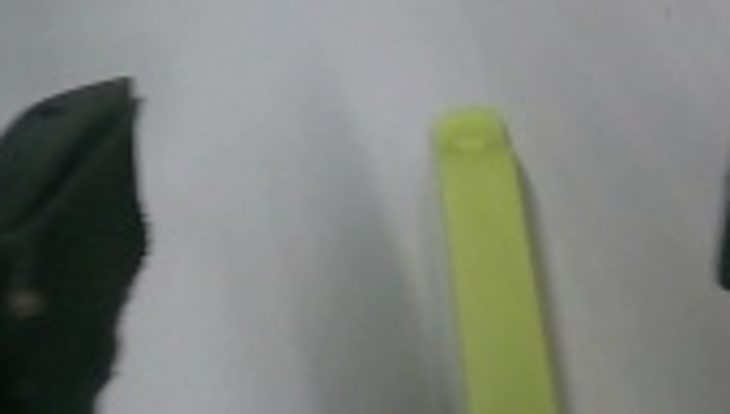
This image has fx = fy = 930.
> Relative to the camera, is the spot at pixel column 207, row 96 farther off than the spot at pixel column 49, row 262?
Yes
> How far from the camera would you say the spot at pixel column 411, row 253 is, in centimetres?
16.5
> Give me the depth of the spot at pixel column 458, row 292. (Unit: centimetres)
15.1
